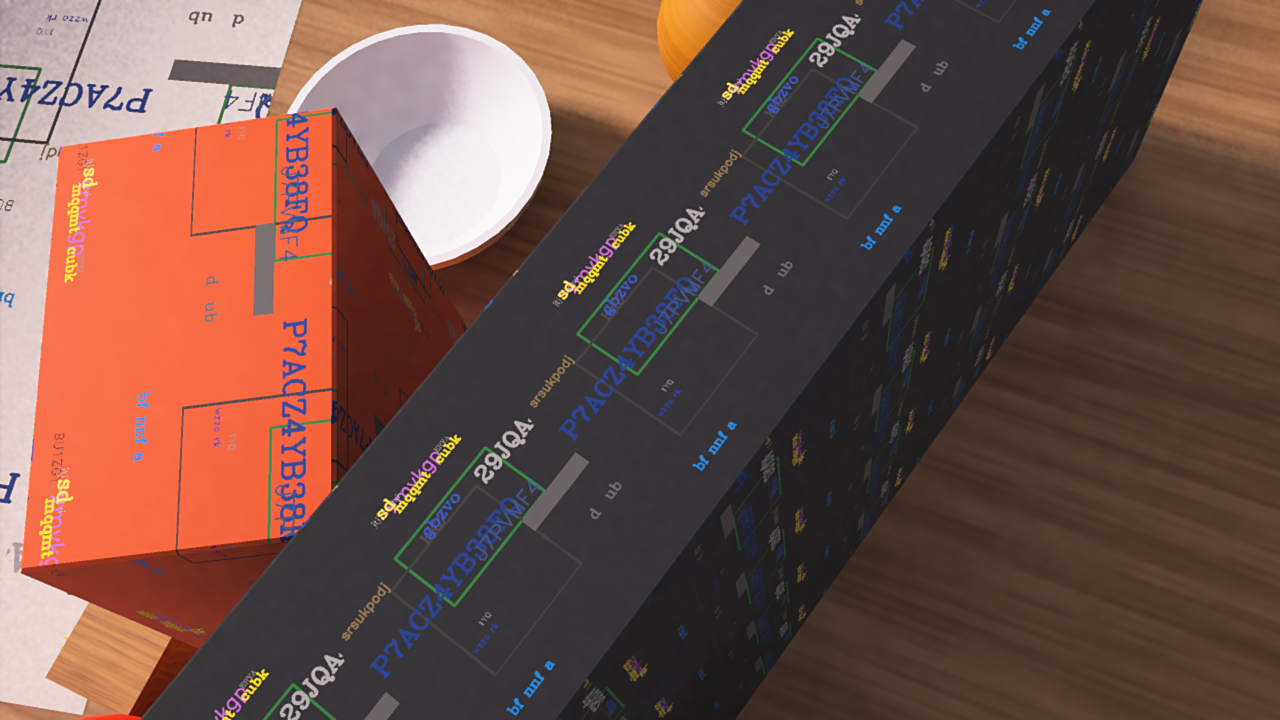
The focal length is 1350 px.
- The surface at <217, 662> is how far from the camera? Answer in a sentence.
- In camera coordinates, the surface at <217, 662> has a depth of 22.4 cm.
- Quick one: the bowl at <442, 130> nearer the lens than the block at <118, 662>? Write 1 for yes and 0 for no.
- 0
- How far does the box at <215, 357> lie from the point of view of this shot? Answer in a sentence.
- The camera sees the box at <215, 357> at a depth of 27.3 cm.
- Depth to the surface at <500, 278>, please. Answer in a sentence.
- In camera coordinates, the surface at <500, 278> has a depth of 46.3 cm.
